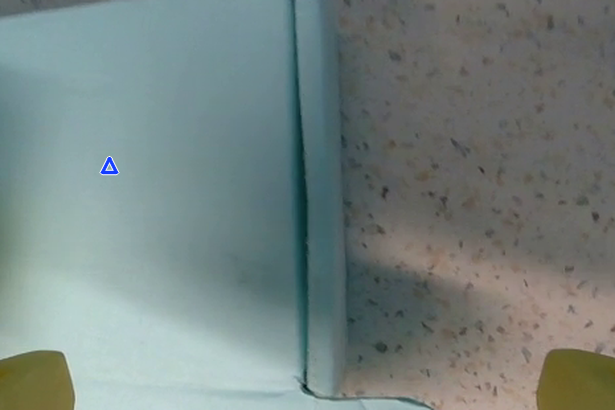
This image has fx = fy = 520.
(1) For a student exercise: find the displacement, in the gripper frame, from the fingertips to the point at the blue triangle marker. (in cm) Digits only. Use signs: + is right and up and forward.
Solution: [-5.2, 1.4, 6.0]
